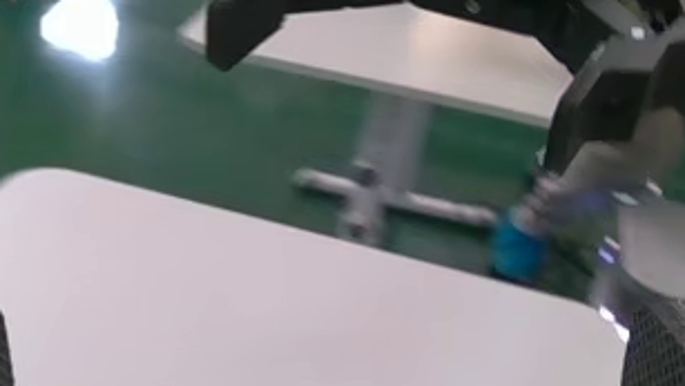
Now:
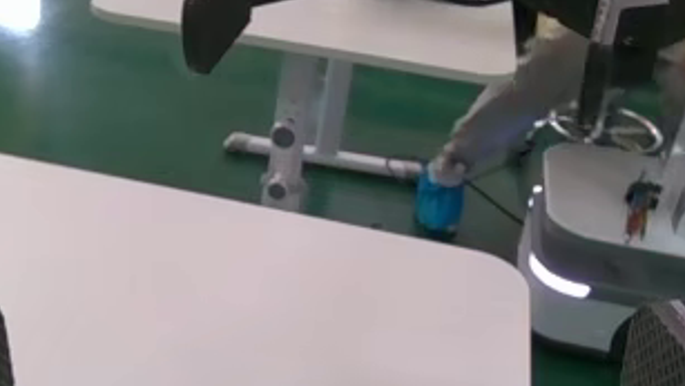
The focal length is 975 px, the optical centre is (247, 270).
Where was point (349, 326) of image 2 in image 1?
[444, 371]
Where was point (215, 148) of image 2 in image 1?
[286, 183]
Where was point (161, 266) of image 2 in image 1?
[253, 298]
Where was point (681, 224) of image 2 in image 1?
out of view
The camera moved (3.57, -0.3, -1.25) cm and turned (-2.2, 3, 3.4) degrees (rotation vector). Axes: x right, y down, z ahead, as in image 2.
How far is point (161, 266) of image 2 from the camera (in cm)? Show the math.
Match in image 1: (253, 298)
Lens distortion: small
Without the rotation = (253, 298) rotated by (2.2, -3, -3.4) degrees = (202, 262)
Disparity in x = 202 - 161 = 41 px
Pixels from centre = 202 - 247 = -45 px
Depth = (focal length * move right - pixels from centre * move ahead) / disparity = (975 * 3.57 - (-45) * (-1.25)) / 41 = (3480.75 - 56.25) / 41 = 3424.5 / 41 = 83.5 cm
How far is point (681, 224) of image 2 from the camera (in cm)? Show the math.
Match in image 1: out of view, so can't triangulate
Depth by eye: about 191.1 cm
